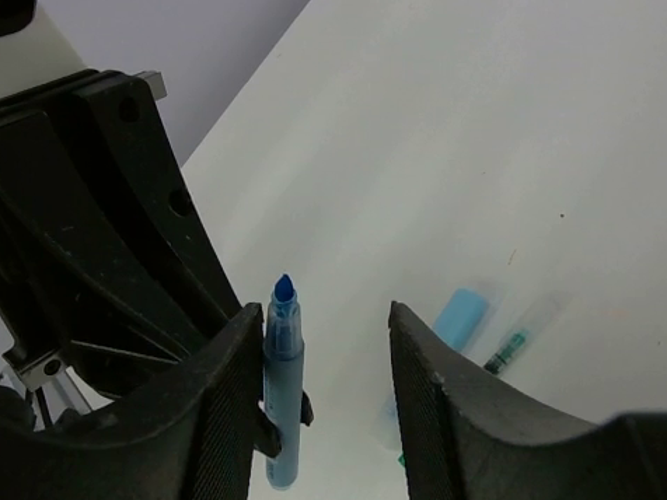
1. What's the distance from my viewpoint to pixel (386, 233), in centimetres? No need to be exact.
47
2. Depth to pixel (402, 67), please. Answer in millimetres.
589
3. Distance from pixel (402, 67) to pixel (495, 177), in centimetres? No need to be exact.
22
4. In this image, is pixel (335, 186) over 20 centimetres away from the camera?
Yes.
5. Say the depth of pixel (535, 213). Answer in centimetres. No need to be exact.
39
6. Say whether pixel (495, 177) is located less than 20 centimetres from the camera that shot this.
No.
